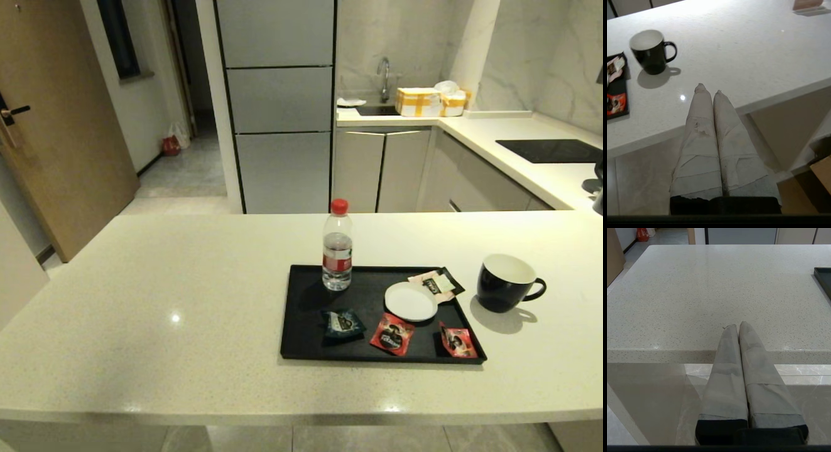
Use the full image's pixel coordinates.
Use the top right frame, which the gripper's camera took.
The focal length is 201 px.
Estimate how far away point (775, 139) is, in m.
1.090
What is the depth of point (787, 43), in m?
0.596
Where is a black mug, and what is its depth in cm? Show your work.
Pixel: (651, 51)
Endpoints: (633, 35), (666, 63)
Apparent size = sqrt((666 - 633)^2 + (63 - 35)^2) = 43 px
Physical size: about 10.8 cm
Depth = focal length * physical size / apparent size = 201 * 10.8 / 43 = 50.5 cm
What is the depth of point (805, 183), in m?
1.141
